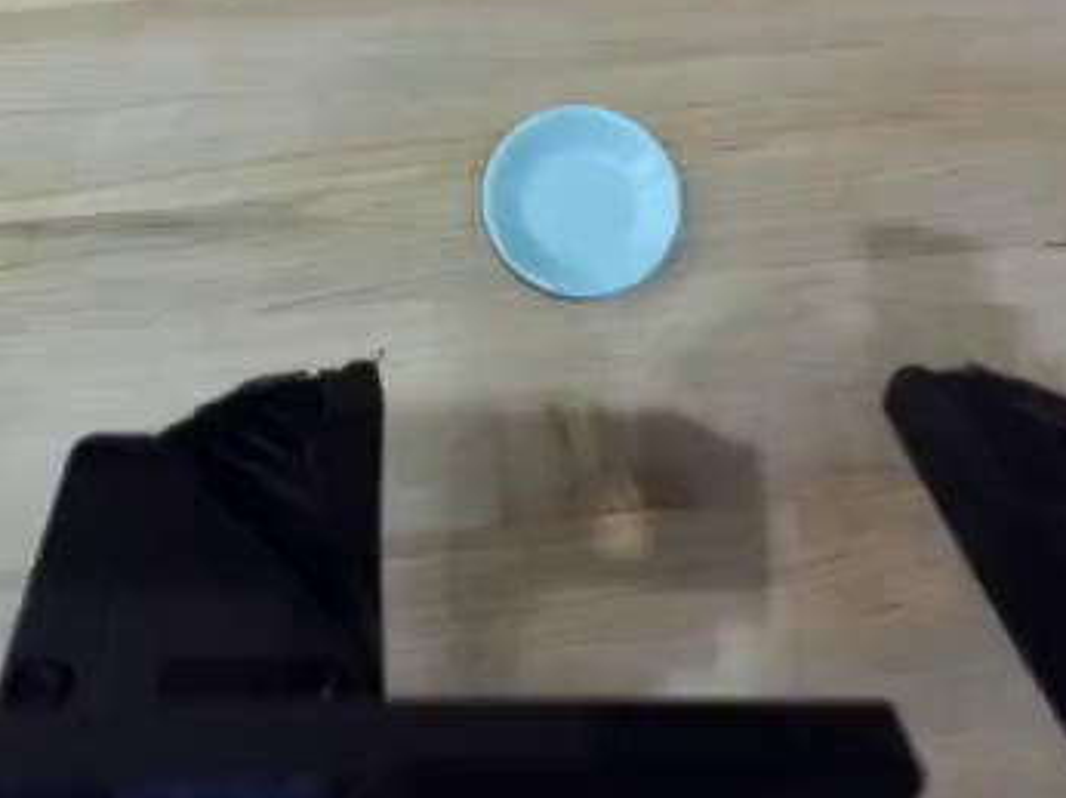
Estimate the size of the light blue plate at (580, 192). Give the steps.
Physical span ≈ 7.8 cm
Edge pixels: (485, 201), (679, 201)
Span in pixels = 679 - 485 = 194 px
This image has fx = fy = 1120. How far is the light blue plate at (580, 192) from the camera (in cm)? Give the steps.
Depth = focal length · physical span / span in pixels = 1120 · 7.8 / 194 = 45.0 cm
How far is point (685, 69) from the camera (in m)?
0.47
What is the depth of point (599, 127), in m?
0.46
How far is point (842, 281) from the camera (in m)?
0.46
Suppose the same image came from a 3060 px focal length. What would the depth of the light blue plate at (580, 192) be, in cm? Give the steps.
Depth = focal length · physical span / span in pixels = 3060 · 7.8 / 194 = 123.0 cm
